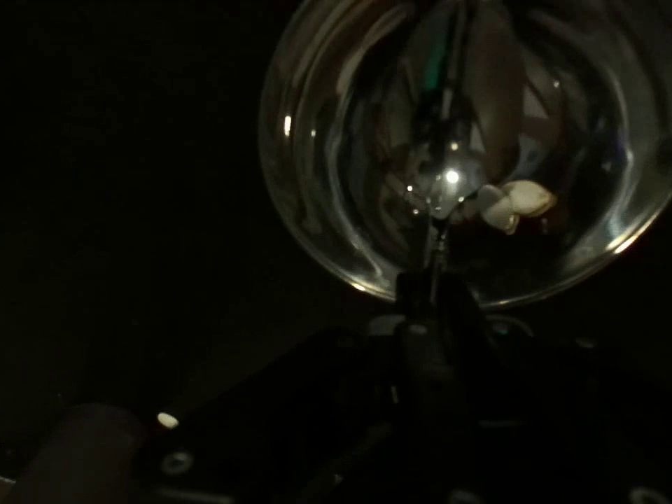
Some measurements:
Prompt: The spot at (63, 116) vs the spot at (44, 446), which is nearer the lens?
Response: the spot at (63, 116)

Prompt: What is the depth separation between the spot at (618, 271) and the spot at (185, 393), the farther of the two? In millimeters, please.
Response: roughly 96 mm

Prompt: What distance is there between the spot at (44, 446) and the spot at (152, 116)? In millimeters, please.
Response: roughly 246 mm

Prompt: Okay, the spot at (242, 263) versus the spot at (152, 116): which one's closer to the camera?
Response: the spot at (152, 116)

